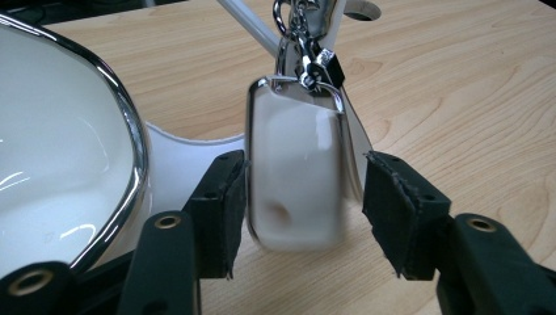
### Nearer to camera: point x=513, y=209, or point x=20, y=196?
point x=20, y=196

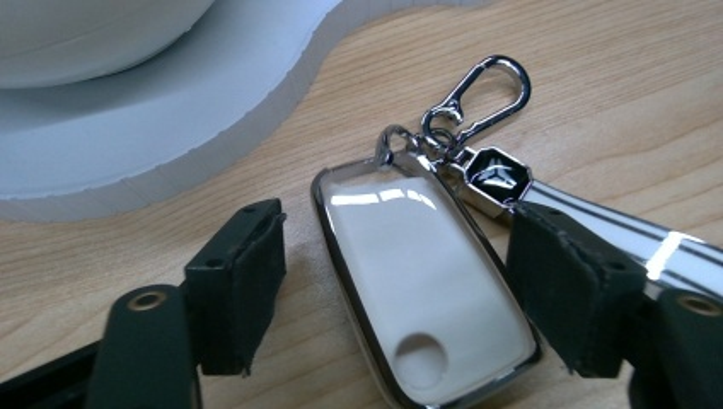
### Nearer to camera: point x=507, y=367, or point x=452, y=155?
point x=507, y=367

